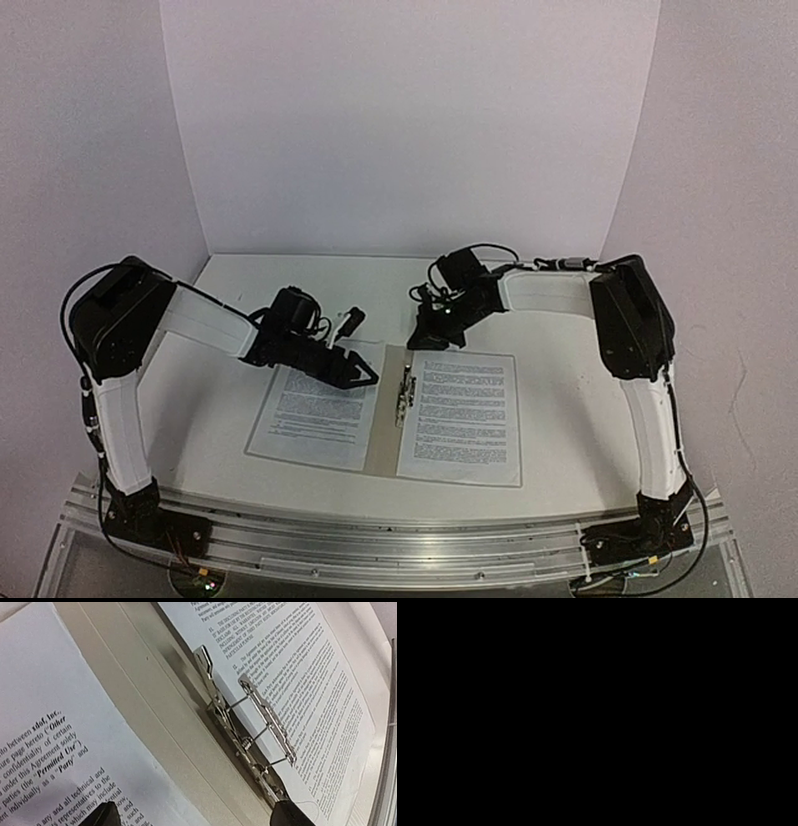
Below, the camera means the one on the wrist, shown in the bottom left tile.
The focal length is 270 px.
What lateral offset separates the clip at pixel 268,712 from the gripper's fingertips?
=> 5.4 centimetres to the right, roughly.
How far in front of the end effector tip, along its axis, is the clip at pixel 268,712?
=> Close to 10.3 centimetres.
